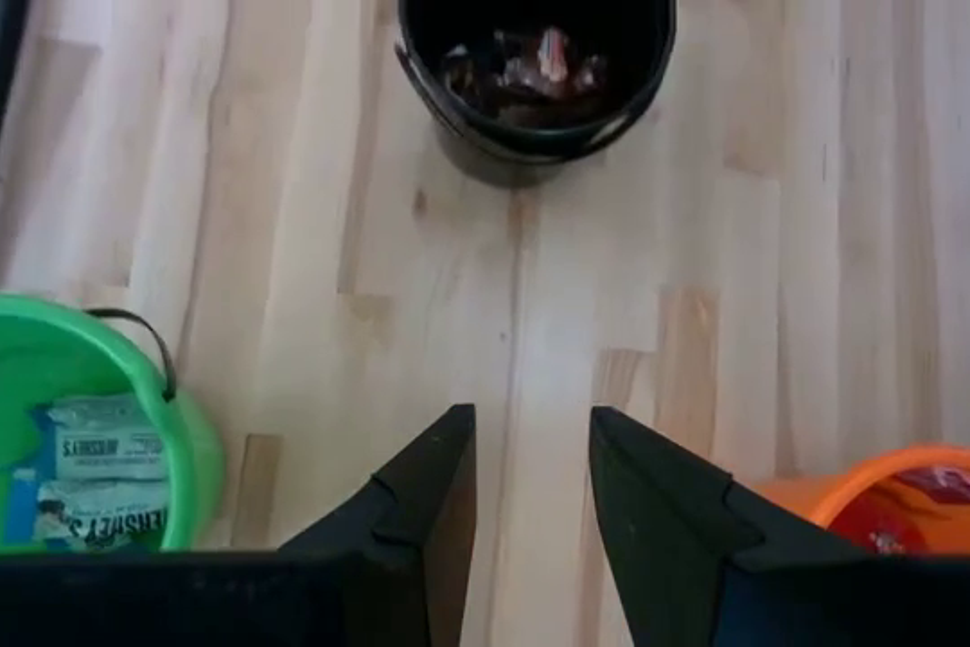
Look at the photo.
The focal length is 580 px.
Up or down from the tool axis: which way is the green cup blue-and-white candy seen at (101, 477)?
It's down in the gripper's frame.
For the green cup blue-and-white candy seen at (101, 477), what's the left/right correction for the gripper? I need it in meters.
Approximately 0.218 meters to the left.
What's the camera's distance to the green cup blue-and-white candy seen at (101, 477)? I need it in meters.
Somewhere near 0.314 meters.
